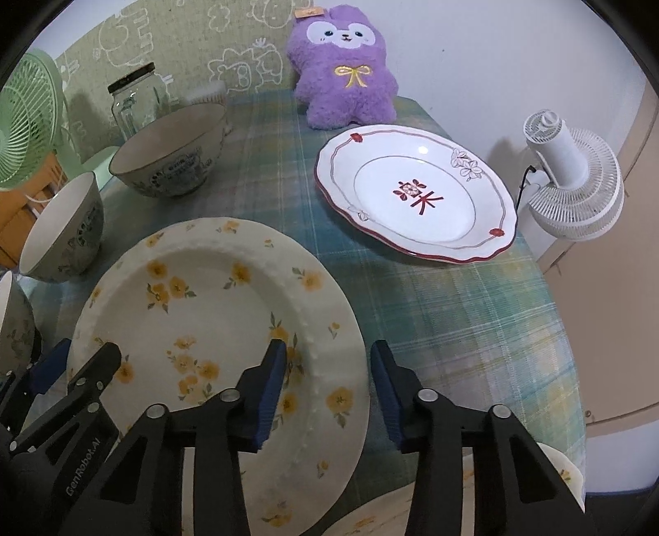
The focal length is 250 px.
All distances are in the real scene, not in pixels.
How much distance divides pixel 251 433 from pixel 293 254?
96 mm

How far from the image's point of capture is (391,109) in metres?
0.264

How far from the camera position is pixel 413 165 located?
8.92 inches

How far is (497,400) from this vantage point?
0.126m

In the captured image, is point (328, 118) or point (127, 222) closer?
point (127, 222)

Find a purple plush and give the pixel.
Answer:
(343, 61)

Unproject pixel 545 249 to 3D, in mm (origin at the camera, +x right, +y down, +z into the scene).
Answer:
(1046, -158, 879)

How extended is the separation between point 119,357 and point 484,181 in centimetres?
33.1

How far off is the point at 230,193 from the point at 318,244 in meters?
0.106

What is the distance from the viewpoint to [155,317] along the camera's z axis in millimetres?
145

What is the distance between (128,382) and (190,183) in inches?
6.77

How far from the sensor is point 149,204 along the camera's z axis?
21.7 cm

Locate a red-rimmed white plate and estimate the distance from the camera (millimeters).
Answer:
(416, 197), 205 millimeters

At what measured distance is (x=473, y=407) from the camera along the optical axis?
0.126 meters

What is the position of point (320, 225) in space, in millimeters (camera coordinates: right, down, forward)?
(-6, -44, 195)

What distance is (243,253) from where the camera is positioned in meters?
0.143

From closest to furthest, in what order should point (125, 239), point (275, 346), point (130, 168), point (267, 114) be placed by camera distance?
point (275, 346)
point (130, 168)
point (125, 239)
point (267, 114)

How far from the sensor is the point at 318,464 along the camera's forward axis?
0.288 feet

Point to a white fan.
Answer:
[573,177]

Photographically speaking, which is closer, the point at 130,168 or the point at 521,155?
the point at 130,168
